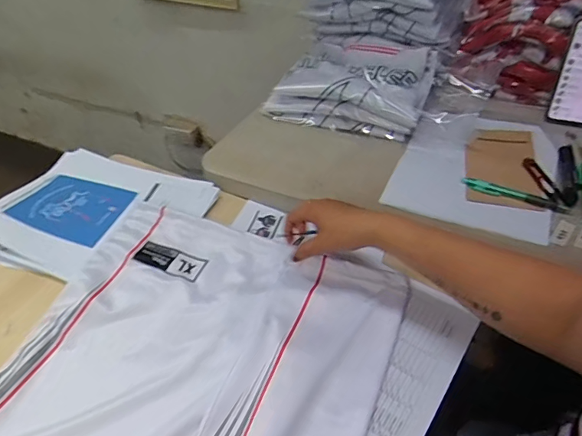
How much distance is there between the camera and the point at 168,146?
163.7 centimetres

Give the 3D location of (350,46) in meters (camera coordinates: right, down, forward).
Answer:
(0.115, -0.334, 0.872)

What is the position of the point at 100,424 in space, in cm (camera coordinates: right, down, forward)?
(-19.6, 21.3, 46.2)

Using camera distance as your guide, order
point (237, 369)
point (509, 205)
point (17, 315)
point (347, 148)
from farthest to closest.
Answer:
point (347, 148), point (509, 205), point (17, 315), point (237, 369)

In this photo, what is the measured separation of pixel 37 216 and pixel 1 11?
151.6 cm

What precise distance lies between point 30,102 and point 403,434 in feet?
7.092

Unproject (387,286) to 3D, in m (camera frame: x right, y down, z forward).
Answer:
(0.122, 0.086, 0.565)

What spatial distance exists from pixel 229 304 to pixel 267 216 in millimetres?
168

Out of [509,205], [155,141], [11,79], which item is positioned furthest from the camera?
[11,79]

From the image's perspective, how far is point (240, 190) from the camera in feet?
2.298

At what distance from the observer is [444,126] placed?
0.725 meters

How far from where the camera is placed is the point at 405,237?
0.489 m

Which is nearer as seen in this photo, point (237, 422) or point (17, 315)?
point (237, 422)

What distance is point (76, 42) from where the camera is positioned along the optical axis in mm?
1640

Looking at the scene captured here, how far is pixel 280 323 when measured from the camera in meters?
0.525

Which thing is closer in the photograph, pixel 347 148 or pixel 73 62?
pixel 347 148

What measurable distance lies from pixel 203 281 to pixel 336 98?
0.370 metres

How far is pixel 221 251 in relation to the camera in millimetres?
620

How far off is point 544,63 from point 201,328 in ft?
2.296

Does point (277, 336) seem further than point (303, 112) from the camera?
No

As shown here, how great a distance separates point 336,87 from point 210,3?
0.701 m

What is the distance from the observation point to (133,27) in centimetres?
144.5

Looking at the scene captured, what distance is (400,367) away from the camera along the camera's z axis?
509 millimetres
